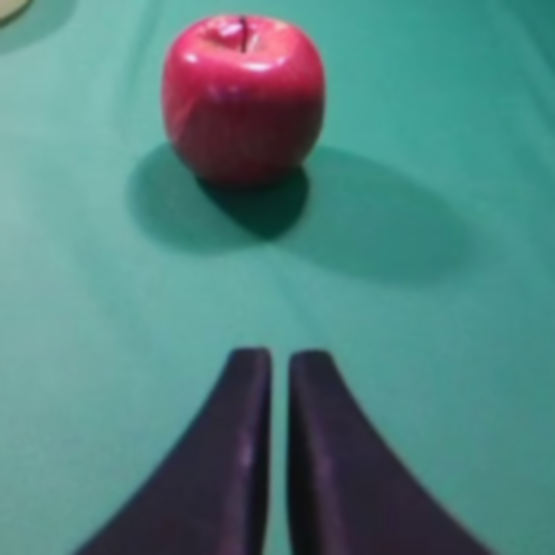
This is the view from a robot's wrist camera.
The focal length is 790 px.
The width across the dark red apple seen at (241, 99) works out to 7.1 cm.
